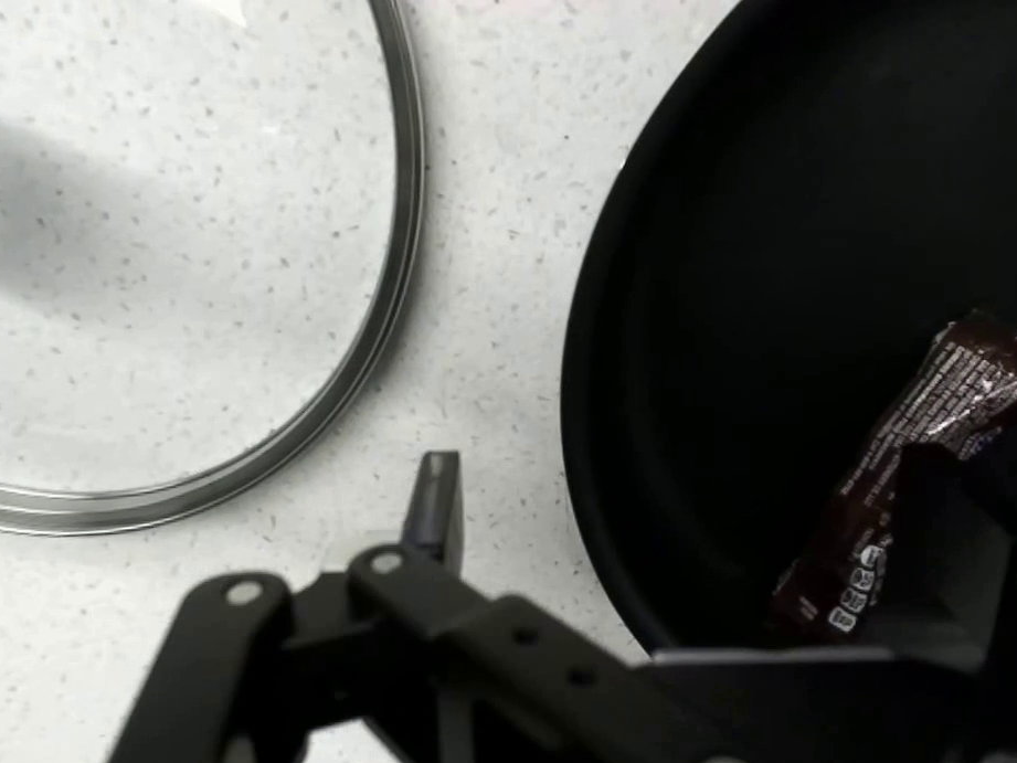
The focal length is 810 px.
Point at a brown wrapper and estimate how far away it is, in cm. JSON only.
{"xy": [988, 362], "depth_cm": 23.0}
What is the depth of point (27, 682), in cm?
34.0
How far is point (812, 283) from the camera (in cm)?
25.1
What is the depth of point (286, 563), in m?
0.31
